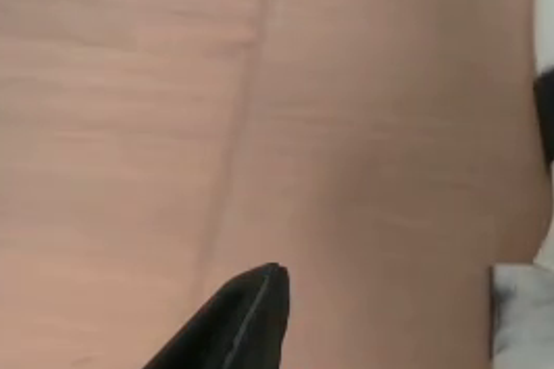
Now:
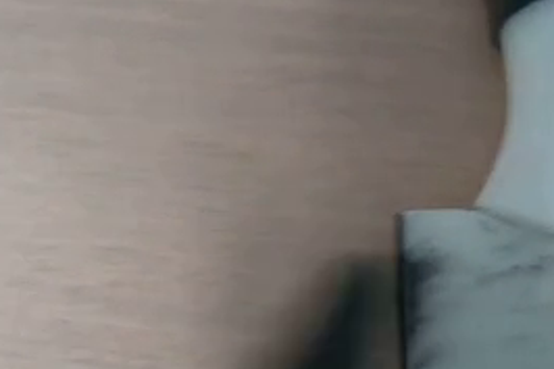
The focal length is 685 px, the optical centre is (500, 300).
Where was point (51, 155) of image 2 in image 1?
[279, 222]
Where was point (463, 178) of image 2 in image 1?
[523, 247]
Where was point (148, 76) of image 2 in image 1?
[337, 177]
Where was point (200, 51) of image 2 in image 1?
[368, 163]
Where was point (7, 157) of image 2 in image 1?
[254, 223]
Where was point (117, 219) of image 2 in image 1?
[317, 262]
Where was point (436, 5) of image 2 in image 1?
[510, 139]
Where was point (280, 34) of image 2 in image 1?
[415, 154]
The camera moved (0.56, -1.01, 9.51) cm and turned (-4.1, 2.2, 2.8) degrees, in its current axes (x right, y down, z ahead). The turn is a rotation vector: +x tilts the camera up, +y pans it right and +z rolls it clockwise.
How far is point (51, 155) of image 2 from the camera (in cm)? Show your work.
Match in image 1: (279, 222)
Lens distortion: small
With the camera's turn undone = (279, 222) rotated by (4.1, -2.2, -2.8) degrees = (242, 182)
Shift in x = 242 - 51 = 191 px
Pixels from centre = 242 - 500 = -258 px
Depth = (focal length * move right - pixels from centre * move ahead) / shift = (685 * 0.56 - (-258) * 9.51) / 191 = (383.6 - (-2453.58)) / 191 = 2837.18 / 191 = 14.9 cm
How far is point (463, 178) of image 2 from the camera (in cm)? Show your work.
Match in image 1: (523, 247)
Lens distortion: small
With the camera's turn undone = (523, 247) rotated by (4.1, -2.2, -2.8) degrees = (493, 197)
Shift in x = 493 - 463 = 30 px
Pixels from centre = 493 - 500 = -7 px
Depth = (focal length * move right - pixels from centre * move ahead) / shift = (685 * 0.56 - (-7) * 9.51) / 30 = (383.6 - (-66.57)) / 30 = 450.17 / 30 = 15.0 cm
